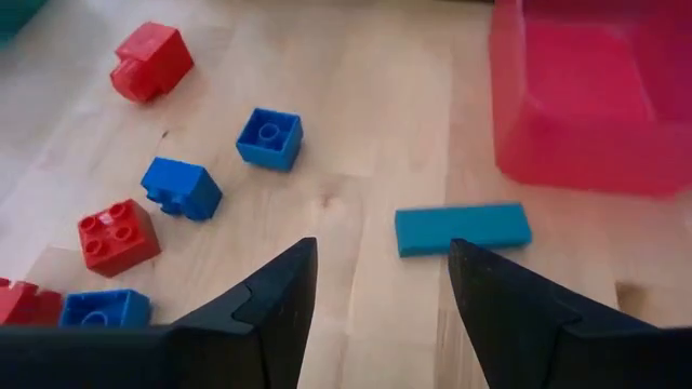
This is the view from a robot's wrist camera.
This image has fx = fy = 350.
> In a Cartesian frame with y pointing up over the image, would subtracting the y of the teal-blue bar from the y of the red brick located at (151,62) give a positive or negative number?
Positive.
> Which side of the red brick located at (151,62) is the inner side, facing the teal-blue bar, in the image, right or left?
Right.
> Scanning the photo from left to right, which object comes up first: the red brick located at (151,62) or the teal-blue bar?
The red brick.
